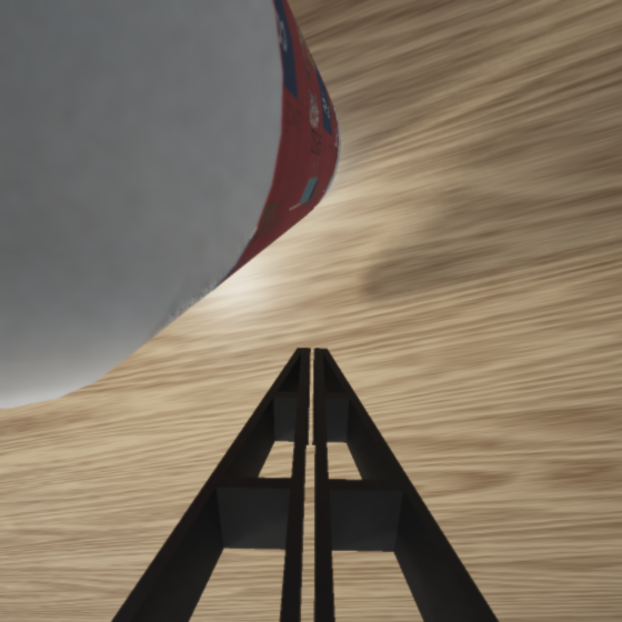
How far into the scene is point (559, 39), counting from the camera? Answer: Around 12.1 cm
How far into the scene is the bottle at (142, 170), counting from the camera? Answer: Around 2.2 cm
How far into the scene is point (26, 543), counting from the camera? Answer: Around 28.5 cm
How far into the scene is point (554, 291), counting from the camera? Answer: Around 15.3 cm
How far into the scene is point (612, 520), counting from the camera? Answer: Around 19.4 cm
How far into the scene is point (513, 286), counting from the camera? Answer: Around 15.4 cm
